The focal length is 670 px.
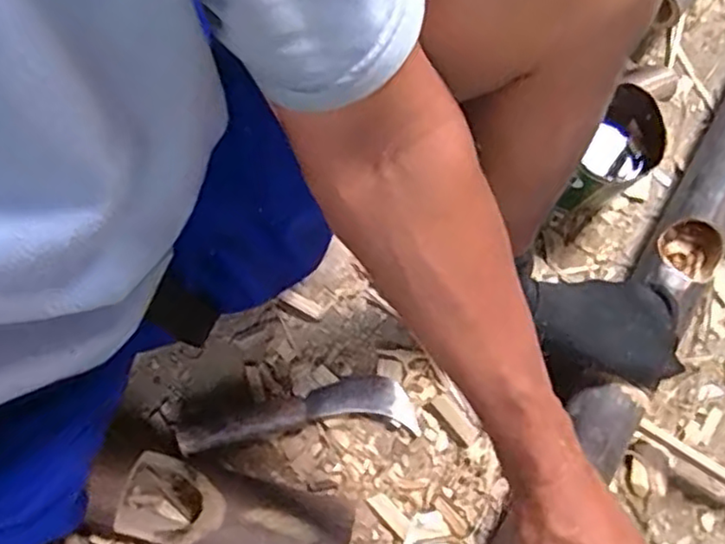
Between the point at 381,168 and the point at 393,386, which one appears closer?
the point at 381,168

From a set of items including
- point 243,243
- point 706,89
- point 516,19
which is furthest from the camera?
point 706,89

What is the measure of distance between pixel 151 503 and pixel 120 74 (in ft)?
1.77

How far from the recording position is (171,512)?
674mm

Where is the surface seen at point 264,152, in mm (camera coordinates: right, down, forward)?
(-63, -77, 431)

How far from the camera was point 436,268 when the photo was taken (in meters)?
0.36

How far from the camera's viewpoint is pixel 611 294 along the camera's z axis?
64.4 cm

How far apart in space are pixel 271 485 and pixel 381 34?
49.7cm

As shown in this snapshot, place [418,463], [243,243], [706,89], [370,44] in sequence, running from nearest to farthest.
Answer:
[370,44] → [243,243] → [418,463] → [706,89]

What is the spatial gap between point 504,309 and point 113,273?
0.21m

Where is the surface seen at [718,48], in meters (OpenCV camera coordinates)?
(0.413, -0.260, 0.777)

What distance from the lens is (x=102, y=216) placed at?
296 mm

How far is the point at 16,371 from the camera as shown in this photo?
1.061ft

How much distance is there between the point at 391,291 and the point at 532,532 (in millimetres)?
173

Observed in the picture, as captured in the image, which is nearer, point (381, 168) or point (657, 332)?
point (381, 168)

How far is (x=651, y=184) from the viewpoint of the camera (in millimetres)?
740

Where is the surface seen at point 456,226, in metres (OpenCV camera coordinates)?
(0.049, -0.024, 0.351)

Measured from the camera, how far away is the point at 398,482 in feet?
2.23

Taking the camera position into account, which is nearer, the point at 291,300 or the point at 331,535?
the point at 331,535

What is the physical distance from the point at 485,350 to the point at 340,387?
0.34 m

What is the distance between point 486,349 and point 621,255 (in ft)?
1.37

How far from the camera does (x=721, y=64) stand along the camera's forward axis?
2.522 ft

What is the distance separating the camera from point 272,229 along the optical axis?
19.63 inches
